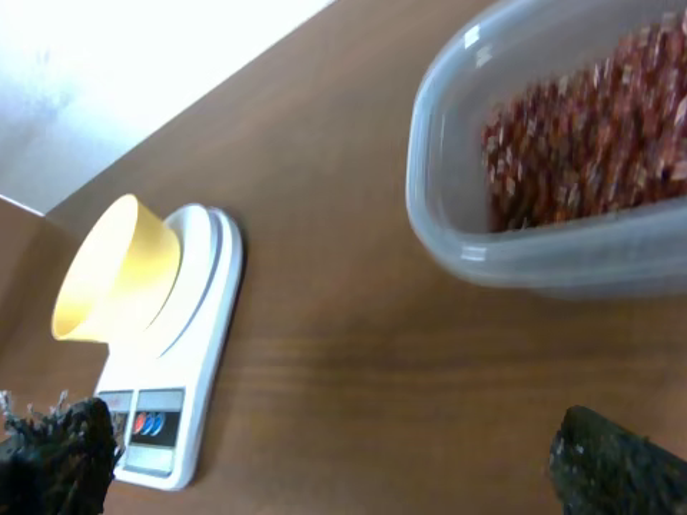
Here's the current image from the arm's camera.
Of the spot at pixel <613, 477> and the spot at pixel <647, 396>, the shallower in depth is the spot at pixel <613, 477>.
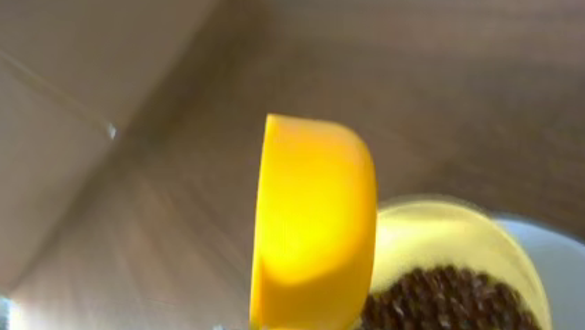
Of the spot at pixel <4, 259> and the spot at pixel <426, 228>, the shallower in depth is the spot at pixel <426, 228>.
